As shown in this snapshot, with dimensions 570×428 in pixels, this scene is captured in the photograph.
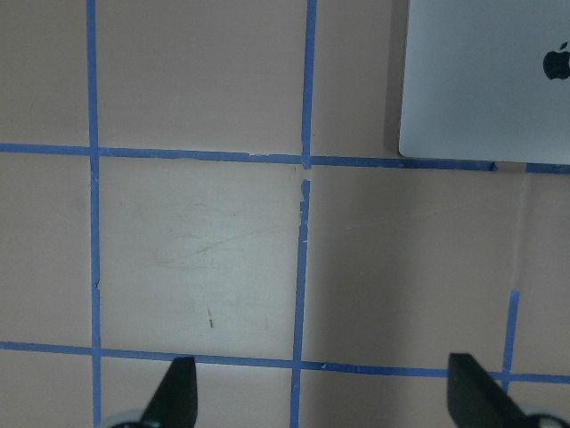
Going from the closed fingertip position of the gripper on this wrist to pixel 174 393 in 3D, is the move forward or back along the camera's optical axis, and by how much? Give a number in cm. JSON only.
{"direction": "back", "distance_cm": 4.1}

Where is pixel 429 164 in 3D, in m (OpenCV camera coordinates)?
(0.153, -0.053, 0.449)

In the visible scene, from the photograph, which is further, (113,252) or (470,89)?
(113,252)

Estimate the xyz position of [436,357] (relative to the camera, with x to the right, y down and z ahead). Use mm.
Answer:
(171, 166, 476)

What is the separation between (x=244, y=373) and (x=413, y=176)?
0.989 feet

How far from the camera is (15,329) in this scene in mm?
498

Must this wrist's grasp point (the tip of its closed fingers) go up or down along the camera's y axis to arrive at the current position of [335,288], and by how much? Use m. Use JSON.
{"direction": "down", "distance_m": 0.028}

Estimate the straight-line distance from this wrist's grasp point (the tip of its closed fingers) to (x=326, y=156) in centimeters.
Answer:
31.9

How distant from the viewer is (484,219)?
45.3 cm

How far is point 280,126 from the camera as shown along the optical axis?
0.45 m

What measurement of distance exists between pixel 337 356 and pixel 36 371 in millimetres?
369

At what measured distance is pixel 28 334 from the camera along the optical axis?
1.634 feet

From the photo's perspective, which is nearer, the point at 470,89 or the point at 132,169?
the point at 470,89

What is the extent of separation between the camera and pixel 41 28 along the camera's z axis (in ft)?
1.48

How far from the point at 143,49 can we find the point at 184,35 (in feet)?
0.16

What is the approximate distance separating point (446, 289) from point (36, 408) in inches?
20.44

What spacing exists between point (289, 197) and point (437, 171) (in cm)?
16.5

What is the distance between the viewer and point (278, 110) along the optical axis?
450 mm

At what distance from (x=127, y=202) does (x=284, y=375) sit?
0.894 feet

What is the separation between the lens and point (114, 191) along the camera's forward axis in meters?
0.47

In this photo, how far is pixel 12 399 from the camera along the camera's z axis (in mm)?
511

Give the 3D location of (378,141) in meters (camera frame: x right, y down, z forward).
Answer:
(0.098, -0.078, 0.449)

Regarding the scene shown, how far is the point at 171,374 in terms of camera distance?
0.426 ft

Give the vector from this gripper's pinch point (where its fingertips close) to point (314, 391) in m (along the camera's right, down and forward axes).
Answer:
(0.019, 0.154, 0.329)
